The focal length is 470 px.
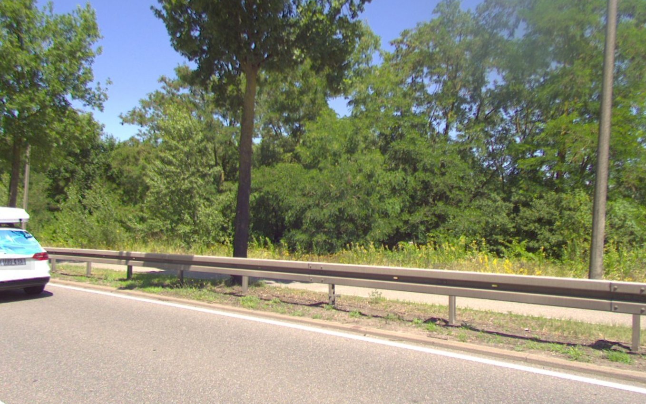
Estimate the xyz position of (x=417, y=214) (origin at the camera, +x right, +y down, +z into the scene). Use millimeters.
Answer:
(4341, 558, 21950)

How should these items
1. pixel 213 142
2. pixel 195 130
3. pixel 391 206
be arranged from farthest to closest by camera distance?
pixel 213 142, pixel 195 130, pixel 391 206

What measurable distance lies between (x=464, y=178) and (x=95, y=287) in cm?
1628

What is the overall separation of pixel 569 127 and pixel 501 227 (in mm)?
4126

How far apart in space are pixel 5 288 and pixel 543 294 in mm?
7773

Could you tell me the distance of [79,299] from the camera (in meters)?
9.13

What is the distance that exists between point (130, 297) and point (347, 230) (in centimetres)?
1158

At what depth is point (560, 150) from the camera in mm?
18518

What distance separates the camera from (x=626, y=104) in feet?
53.6

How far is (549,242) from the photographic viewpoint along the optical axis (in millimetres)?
16370

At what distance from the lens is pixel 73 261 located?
8.46 metres

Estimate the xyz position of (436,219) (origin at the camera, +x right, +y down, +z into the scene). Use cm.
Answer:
(449, 68, 1890)

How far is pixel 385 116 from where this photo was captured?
807 inches

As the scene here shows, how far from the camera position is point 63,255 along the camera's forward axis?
817 cm

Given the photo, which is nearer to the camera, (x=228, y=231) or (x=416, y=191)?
(x=416, y=191)

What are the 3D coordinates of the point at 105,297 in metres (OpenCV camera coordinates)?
(-4.36, 1.86, 9.33)

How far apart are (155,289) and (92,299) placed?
3.94 feet

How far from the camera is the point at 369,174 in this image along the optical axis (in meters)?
19.1

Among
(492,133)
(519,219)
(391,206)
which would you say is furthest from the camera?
(492,133)

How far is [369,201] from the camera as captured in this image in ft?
60.8

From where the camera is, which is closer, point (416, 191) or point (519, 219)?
point (519, 219)

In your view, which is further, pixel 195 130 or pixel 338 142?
pixel 195 130

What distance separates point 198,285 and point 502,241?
10405mm
